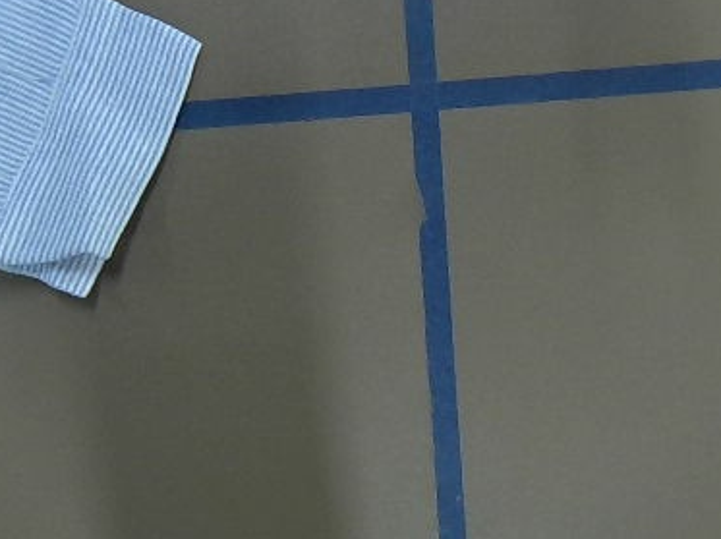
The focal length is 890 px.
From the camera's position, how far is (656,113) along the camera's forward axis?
0.312 m

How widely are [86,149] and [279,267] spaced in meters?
0.080

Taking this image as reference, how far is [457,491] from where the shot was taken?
326 millimetres

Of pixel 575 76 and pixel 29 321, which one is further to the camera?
pixel 29 321

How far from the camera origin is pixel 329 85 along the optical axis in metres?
0.321

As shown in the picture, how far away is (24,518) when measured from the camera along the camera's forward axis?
341 millimetres

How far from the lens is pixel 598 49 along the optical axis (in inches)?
12.32

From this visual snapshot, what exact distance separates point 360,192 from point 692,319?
0.128 m

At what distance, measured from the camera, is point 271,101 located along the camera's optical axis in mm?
324

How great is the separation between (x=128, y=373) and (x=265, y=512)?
72 mm

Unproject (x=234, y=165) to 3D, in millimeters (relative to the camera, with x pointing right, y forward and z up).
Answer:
(-45, 327, 38)

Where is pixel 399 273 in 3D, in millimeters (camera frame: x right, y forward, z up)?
(14, 323, -1)

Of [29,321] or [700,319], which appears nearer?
[700,319]

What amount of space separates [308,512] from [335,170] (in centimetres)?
12.6

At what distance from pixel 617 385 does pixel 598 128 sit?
9.3 cm

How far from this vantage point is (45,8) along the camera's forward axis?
1.069ft

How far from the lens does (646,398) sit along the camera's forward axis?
12.52 inches

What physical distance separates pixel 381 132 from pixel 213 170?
0.063 metres

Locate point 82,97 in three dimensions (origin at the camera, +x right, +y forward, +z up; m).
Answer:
(-0.099, 0.326, 0.061)

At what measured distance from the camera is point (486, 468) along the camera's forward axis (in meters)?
0.324
